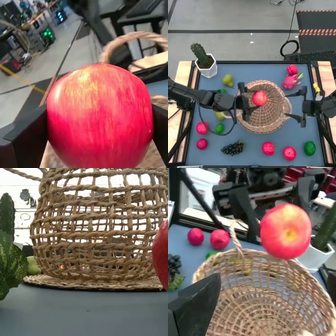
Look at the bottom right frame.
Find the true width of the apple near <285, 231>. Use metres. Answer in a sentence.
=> Side to side, the width of the apple near <285, 231> is about 0.064 metres.
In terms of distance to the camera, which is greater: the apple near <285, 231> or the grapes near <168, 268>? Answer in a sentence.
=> For the apple near <285, 231> versus the grapes near <168, 268>, the deeper object is the grapes.
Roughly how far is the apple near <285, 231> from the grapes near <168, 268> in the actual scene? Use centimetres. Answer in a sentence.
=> A string stretched from the apple near <285, 231> to the grapes near <168, 268> would measure 40.5 centimetres.
